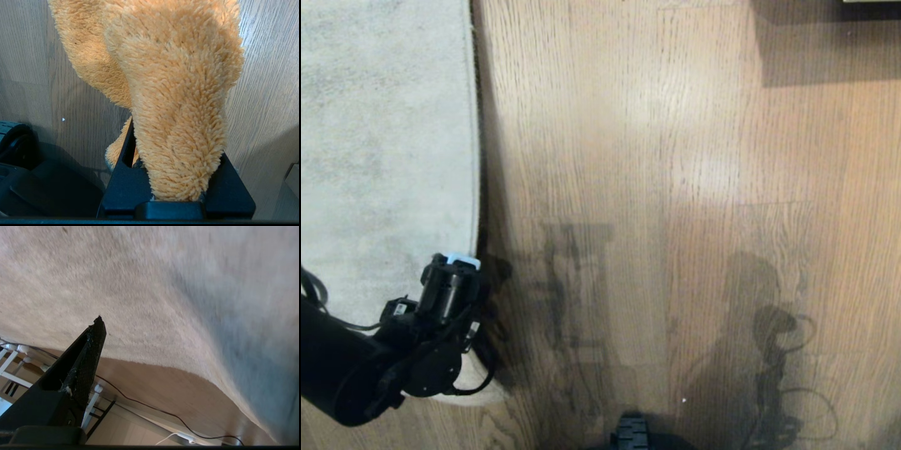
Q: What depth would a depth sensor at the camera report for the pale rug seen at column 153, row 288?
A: approx. 0.207 m
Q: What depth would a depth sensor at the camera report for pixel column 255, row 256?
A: approx. 0.126 m
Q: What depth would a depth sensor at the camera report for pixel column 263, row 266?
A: approx. 0.128 m
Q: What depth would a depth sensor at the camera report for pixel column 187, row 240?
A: approx. 0.142 m
